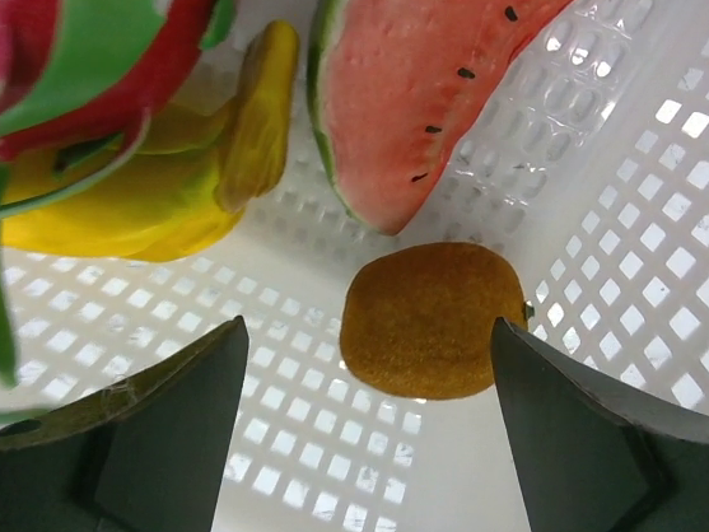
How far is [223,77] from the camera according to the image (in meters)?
0.180

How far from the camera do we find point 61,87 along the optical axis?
10.7 cm

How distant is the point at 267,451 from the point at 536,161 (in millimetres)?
138

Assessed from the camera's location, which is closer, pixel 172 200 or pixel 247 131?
pixel 247 131

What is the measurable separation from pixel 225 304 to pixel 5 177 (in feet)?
0.297

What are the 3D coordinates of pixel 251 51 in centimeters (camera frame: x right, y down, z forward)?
(-3.0, -6.2, 14.4)

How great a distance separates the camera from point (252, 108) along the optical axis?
134 millimetres

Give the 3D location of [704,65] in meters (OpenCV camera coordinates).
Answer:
(0.097, -0.055, 0.132)

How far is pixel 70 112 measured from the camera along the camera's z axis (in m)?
0.117

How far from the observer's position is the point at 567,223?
177 mm

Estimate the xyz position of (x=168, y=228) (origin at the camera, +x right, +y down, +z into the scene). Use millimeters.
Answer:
(-60, -12, 164)

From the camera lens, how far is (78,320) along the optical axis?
0.584 ft

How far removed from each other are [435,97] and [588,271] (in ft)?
0.246

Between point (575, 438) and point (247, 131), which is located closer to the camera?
point (575, 438)

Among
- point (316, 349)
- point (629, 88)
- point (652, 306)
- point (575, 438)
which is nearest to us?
point (575, 438)

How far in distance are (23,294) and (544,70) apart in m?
0.194

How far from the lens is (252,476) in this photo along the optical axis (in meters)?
0.163

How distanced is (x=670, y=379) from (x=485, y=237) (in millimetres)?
86

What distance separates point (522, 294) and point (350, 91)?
0.094 m

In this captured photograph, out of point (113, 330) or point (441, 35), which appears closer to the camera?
point (441, 35)

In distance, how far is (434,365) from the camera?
0.166m

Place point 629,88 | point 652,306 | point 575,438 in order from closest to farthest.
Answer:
point 575,438 → point 652,306 → point 629,88

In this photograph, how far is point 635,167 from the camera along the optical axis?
14.9cm
